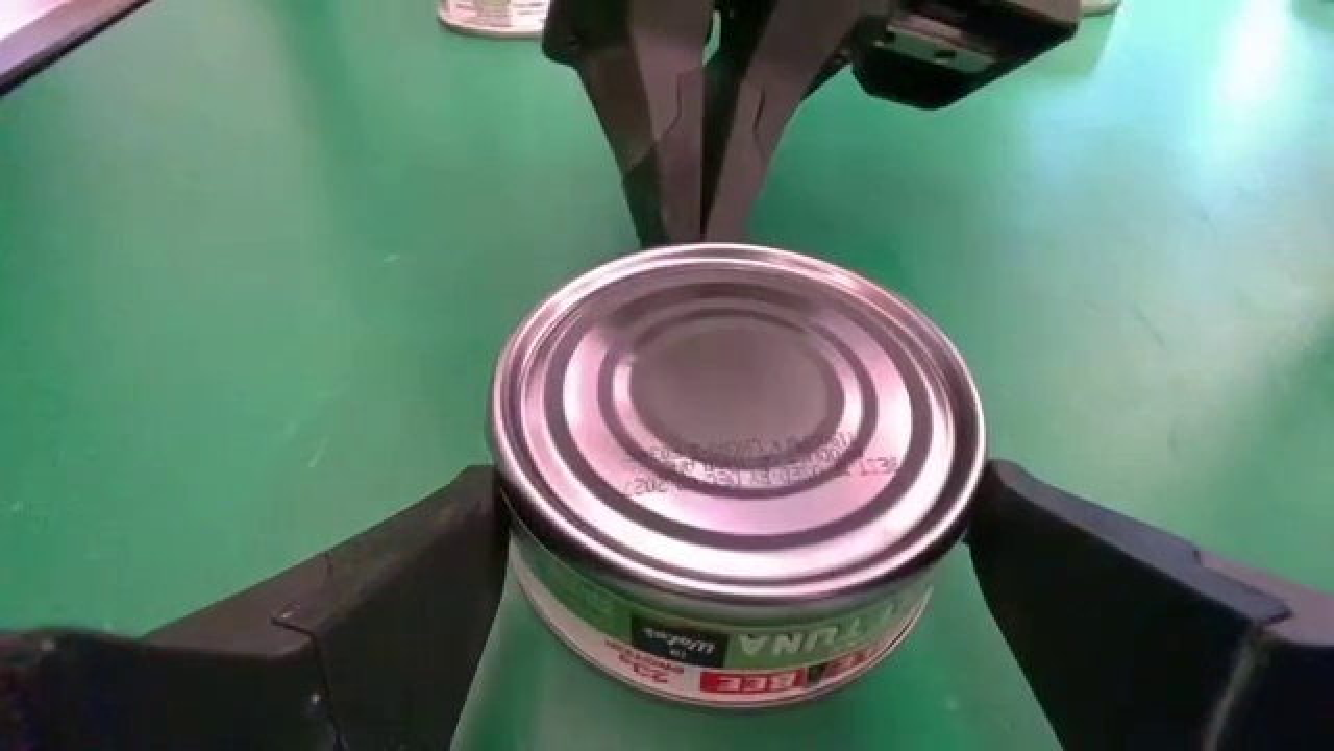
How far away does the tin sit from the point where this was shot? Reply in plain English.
The estimated depth of the tin from the camera is 0.094 meters.
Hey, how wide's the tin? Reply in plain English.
The tin has a width of 0.067 meters.
